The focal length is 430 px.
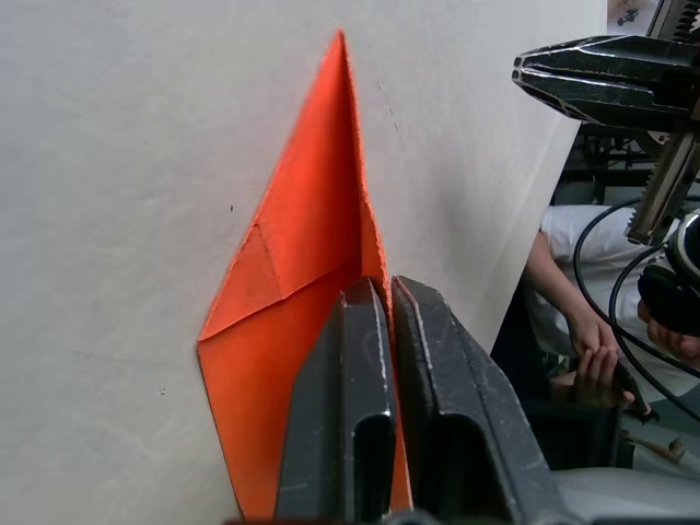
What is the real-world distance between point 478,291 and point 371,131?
0.134 m

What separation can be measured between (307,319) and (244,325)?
17mm

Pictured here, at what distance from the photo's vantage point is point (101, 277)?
0.264 feet

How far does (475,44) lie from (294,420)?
0.209 meters

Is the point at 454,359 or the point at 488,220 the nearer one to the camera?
the point at 454,359

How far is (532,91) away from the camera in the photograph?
0.507 ft

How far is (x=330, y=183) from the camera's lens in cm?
12.4

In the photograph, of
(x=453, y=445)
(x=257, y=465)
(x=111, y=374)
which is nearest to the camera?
(x=453, y=445)

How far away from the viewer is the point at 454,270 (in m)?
0.216

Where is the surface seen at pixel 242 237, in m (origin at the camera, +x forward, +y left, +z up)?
(0.106, 0.027, 0.006)

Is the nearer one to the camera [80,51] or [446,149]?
[80,51]

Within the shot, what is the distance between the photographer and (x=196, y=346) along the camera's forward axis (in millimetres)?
97

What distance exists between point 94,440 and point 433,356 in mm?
66

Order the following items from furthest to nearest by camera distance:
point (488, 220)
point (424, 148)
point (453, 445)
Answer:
point (488, 220) > point (424, 148) > point (453, 445)

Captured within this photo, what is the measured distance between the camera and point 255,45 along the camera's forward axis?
10.4 centimetres

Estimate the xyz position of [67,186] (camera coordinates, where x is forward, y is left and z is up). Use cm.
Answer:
(7.4, 4.9, 1.3)

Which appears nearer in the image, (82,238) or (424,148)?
(82,238)

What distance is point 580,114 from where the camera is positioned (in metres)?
0.159

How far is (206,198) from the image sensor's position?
0.097 meters

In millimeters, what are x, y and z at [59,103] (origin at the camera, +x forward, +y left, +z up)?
(72, 49, 27)

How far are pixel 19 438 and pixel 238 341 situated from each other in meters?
0.044

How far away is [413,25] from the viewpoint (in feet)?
0.534
